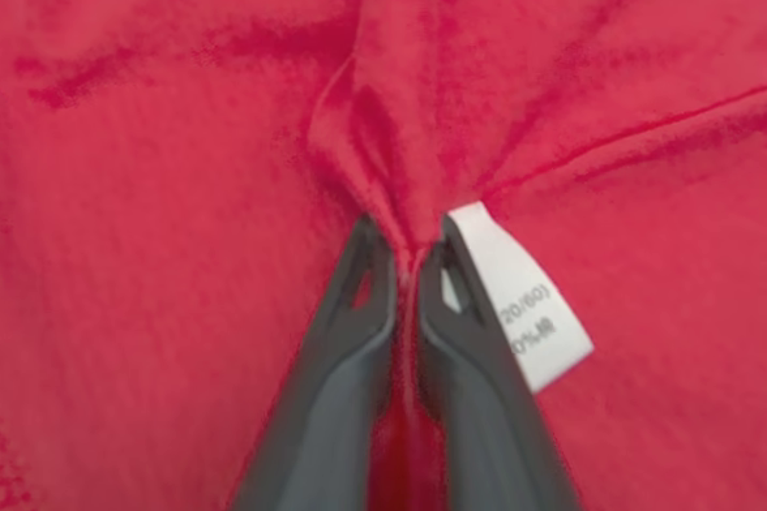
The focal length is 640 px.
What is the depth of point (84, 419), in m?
0.09
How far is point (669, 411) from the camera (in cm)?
10.0
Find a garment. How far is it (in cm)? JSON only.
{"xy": [678, 0], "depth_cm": 13.0}
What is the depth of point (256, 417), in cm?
9.3
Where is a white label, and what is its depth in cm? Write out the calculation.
Pixel: (551, 343)
Endpoints: (479, 203), (564, 372)
Apparent size = √((564 − 479)² + (372 − 203)²) = 189 px
Physical size ≈ 3.0 cm
Depth = focal length × physical size ÷ apparent size = 640 × 3.0 ÷ 189 = 10.2 cm
